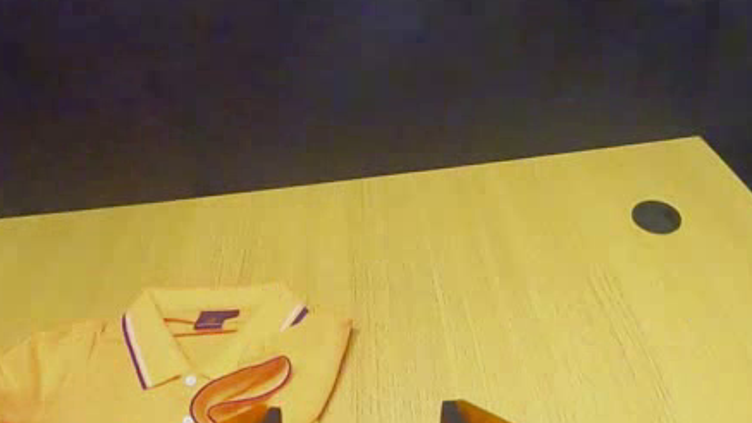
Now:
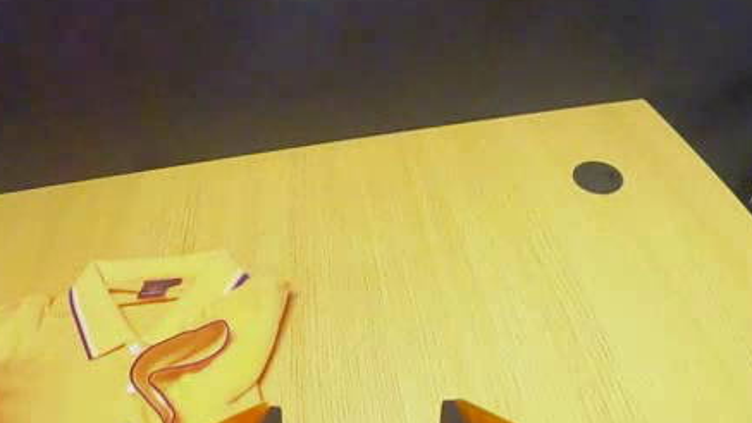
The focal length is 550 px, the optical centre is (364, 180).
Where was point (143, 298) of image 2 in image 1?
[200, 328]
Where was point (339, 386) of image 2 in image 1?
[399, 422]
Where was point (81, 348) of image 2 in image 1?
[135, 377]
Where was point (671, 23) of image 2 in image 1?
[729, 60]
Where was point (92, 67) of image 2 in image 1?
[150, 91]
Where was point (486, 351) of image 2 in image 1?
[545, 389]
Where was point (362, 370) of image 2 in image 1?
[423, 408]
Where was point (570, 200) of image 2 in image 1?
[629, 239]
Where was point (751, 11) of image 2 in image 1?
out of view
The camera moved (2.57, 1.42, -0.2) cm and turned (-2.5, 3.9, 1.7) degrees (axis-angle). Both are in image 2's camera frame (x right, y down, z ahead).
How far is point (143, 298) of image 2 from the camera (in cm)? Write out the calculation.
Match in image 1: (200, 328)
Lens distortion: too large to triangulate
Depth by eye ≈ 47.8 cm
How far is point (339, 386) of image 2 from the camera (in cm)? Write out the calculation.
Match in image 1: (399, 422)
Lens distortion: too large to triangulate
Depth by eye ≈ 38.6 cm
